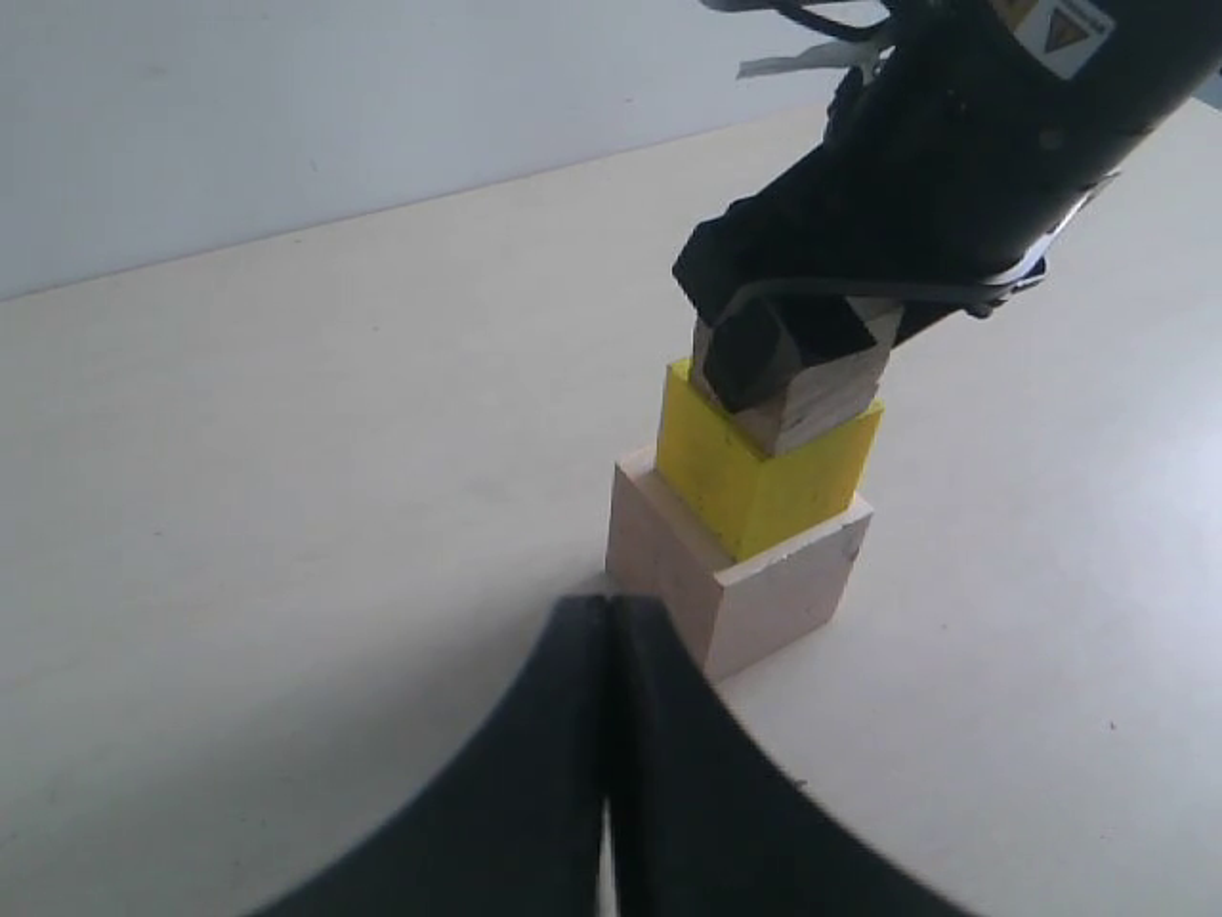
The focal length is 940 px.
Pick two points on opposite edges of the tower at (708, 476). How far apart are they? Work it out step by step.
True span ~ 10.5 cm
Edges: (616, 464), (862, 498)
Span in the image = sqrt((862 - 616)**2 + (498 - 464)**2) = 248 px
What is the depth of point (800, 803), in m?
0.073
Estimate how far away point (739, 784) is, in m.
0.076
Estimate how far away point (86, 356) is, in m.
0.550
